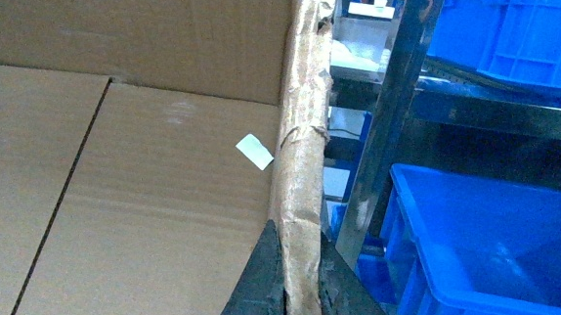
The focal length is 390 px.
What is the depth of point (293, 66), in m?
0.105
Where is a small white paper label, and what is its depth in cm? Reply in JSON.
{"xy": [249, 146], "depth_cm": 30.6}
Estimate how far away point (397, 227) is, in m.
0.730
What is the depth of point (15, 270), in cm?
25.3
